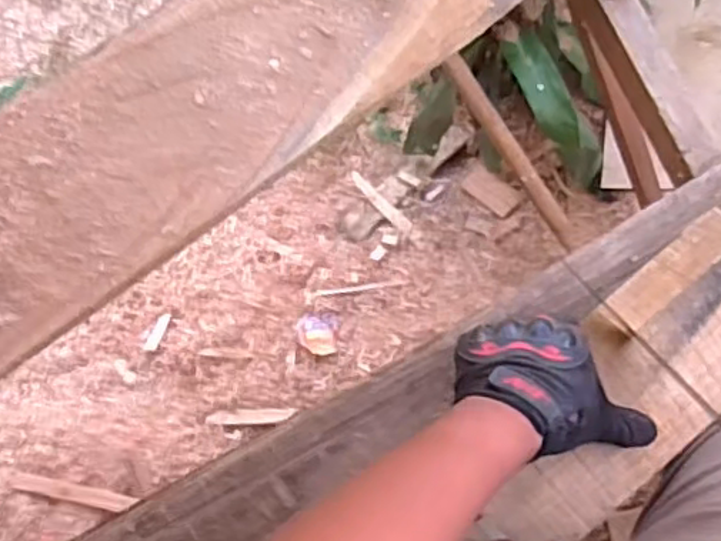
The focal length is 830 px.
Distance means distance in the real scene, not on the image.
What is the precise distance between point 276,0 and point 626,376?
0.444m

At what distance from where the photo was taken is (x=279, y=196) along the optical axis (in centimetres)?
177.1

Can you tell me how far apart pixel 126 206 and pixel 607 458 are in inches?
18.05

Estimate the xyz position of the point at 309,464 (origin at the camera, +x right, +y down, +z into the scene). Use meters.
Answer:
(-0.038, 0.164, 0.707)

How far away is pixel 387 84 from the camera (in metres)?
0.743

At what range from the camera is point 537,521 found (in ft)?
1.998

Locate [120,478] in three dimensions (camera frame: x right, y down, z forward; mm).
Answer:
(-373, 338, 1398)

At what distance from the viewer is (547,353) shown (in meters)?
0.553

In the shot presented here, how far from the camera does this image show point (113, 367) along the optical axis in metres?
1.565

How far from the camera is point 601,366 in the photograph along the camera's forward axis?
58.6cm

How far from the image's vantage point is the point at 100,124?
2.532 ft

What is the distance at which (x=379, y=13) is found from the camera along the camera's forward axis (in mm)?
748

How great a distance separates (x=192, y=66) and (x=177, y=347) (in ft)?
2.736

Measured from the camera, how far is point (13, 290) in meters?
0.753

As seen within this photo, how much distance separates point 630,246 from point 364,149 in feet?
3.652

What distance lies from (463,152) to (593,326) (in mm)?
1055

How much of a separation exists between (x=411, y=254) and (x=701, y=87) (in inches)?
23.46

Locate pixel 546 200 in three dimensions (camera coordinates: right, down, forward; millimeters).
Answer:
(319, -117, 1369)
